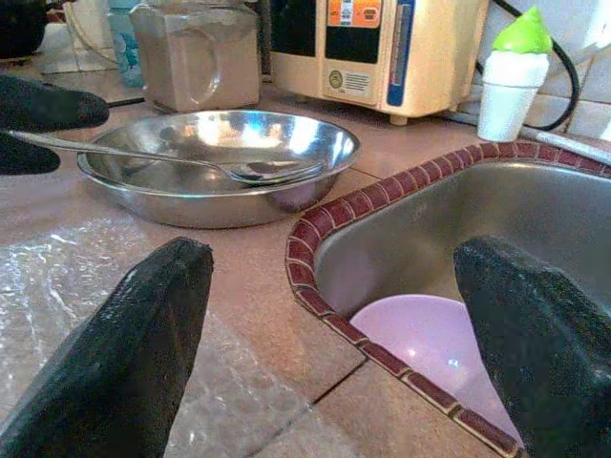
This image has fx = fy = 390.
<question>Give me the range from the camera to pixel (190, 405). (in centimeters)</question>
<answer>The z-distance from the camera to pixel (190, 405) is 11.8 cm.</answer>
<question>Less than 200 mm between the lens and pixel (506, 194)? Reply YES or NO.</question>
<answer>NO</answer>
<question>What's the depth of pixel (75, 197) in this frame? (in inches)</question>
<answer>Seen from the camera, pixel (75, 197) lies at a depth of 9.7 in.</answer>
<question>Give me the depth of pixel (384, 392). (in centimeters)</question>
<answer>The range from the camera to pixel (384, 392) is 12.6 cm.</answer>
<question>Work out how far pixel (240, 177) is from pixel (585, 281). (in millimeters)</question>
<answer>The real-world distance between pixel (240, 177) and pixel (585, 281) is approximately 333 mm.</answer>
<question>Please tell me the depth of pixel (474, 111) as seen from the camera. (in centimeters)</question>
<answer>The camera sees pixel (474, 111) at a depth of 47.0 cm.</answer>
